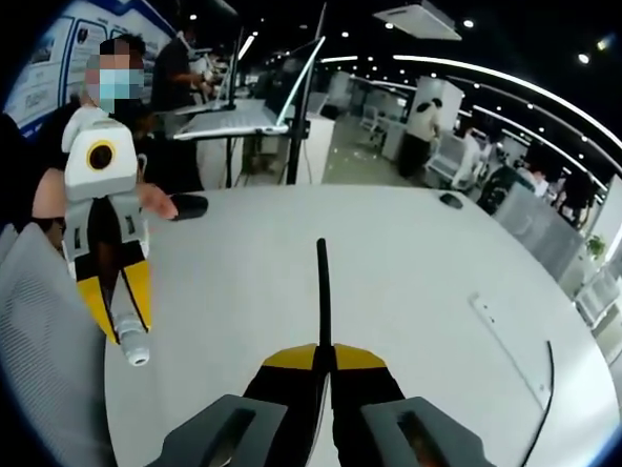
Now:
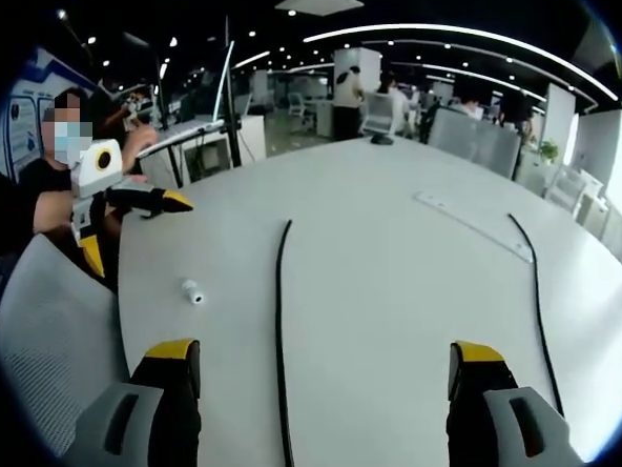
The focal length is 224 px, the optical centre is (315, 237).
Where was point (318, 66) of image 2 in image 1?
[400, 86]
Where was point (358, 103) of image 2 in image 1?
[431, 138]
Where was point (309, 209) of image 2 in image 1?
[354, 288]
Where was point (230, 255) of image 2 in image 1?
[242, 325]
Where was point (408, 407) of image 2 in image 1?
out of view
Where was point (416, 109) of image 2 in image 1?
[484, 161]
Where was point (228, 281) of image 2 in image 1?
[230, 364]
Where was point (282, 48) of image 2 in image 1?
[370, 58]
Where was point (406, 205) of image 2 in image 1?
[458, 312]
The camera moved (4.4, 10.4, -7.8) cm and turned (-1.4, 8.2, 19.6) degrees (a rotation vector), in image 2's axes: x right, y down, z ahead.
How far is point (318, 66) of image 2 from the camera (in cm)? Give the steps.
Match in image 1: (400, 86)
Lens distortion: too large to triangulate
Estimated depth ≈ 431.1 cm
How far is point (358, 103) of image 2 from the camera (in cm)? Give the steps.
Match in image 1: (431, 138)
Lens distortion: too large to triangulate
Estimated depth ≈ 286.3 cm
